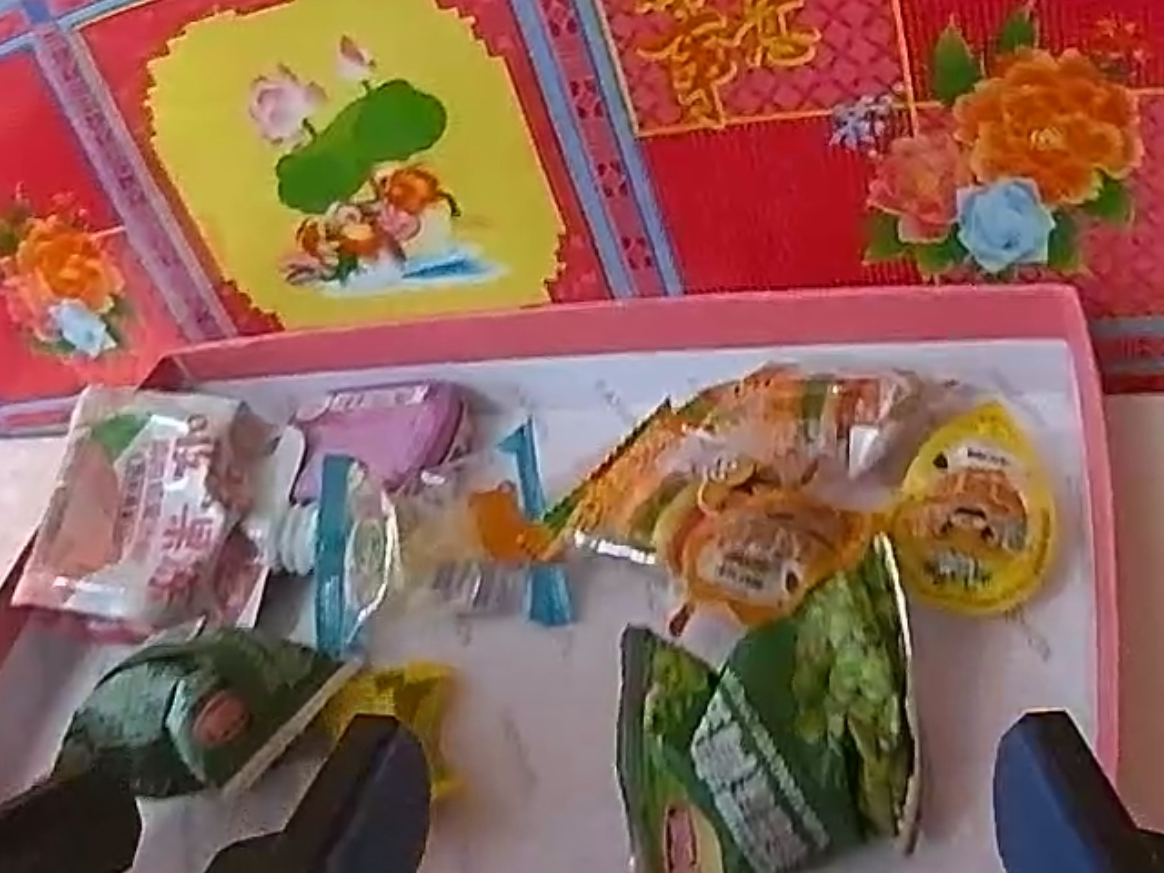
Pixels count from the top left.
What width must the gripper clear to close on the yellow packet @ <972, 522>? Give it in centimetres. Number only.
3.4
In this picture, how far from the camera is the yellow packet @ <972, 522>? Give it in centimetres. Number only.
22.8
